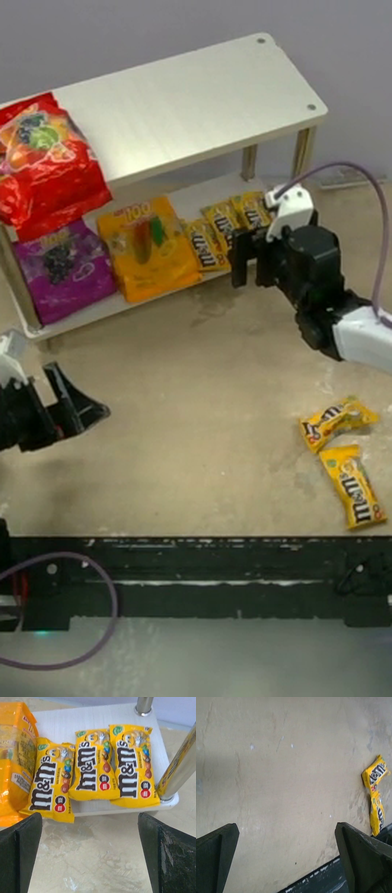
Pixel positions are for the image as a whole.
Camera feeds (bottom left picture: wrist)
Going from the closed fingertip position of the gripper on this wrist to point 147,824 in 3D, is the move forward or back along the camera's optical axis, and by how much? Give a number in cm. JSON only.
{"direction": "back", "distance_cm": 2.2}

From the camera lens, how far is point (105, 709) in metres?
0.312

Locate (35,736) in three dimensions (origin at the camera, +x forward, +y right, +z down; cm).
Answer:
(25.4, -9.1, -8.4)

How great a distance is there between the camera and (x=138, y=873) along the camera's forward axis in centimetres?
26.3

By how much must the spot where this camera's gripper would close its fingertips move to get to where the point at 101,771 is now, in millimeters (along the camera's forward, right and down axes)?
(80, 11, -48)

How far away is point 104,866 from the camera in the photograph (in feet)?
0.878

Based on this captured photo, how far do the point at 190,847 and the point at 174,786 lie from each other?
14.3cm

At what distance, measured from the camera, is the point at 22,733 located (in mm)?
221

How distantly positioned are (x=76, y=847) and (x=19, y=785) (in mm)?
136

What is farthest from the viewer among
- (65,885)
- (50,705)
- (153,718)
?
(50,705)

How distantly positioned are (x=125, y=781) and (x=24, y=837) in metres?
0.150

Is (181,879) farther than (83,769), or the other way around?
(83,769)

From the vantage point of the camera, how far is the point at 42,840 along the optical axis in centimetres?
28.5

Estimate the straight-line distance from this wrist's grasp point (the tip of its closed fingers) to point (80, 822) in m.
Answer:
0.151

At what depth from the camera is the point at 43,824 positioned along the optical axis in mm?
296

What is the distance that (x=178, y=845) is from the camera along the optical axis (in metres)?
0.082

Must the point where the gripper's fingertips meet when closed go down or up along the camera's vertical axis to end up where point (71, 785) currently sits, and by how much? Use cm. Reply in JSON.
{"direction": "up", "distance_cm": 3.0}

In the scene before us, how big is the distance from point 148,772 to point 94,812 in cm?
8.8

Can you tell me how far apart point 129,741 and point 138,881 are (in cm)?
20.2

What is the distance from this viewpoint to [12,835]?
0.306 feet

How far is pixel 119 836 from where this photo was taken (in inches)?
11.26

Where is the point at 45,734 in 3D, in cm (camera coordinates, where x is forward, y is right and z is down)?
(29.2, -8.7, -10.0)

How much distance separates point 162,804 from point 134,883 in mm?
124

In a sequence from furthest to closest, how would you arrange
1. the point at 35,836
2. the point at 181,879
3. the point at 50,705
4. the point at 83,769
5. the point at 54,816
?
1. the point at 50,705
2. the point at 83,769
3. the point at 54,816
4. the point at 35,836
5. the point at 181,879

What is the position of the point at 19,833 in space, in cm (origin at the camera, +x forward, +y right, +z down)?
(10.0, -4.5, 2.2)

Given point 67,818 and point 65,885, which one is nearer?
point 67,818

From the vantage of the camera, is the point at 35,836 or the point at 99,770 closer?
the point at 35,836
